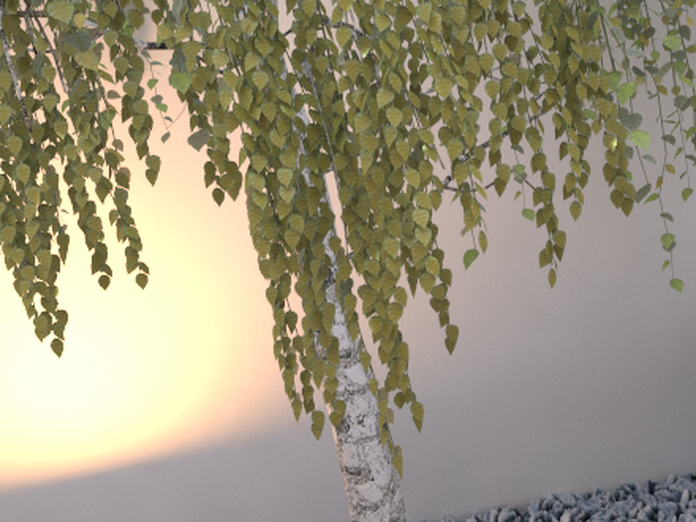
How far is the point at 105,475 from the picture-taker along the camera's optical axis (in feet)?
11.4

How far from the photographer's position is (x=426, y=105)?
180 centimetres

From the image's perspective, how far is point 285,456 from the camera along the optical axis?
3361 millimetres

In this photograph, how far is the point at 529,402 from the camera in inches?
126

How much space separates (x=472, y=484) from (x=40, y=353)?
42.6 inches

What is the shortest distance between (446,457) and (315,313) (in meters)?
1.62

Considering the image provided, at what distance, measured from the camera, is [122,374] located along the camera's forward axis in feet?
11.2

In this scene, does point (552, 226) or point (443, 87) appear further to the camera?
point (552, 226)

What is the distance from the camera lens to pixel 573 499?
318 centimetres

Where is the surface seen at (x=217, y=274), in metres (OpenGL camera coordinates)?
(-0.30, -0.03, -3.30)

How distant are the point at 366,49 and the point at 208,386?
6.44ft

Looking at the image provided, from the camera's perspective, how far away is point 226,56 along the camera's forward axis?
154 centimetres

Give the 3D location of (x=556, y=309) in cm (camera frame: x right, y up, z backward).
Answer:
(49, -11, -315)

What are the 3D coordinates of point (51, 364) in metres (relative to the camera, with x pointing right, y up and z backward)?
(-0.69, -0.25, -3.43)

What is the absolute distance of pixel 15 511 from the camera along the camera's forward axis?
11.6 ft

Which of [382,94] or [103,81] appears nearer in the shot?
[382,94]

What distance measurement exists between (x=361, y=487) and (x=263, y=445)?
702mm

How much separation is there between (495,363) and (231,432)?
67cm

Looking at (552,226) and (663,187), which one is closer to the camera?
(552,226)

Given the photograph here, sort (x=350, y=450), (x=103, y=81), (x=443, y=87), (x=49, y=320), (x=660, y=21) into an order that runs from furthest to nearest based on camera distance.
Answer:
(x=103, y=81), (x=660, y=21), (x=350, y=450), (x=49, y=320), (x=443, y=87)

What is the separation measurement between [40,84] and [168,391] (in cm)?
168

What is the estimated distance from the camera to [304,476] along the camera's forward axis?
336 cm

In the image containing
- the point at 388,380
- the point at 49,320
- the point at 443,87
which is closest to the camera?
the point at 443,87
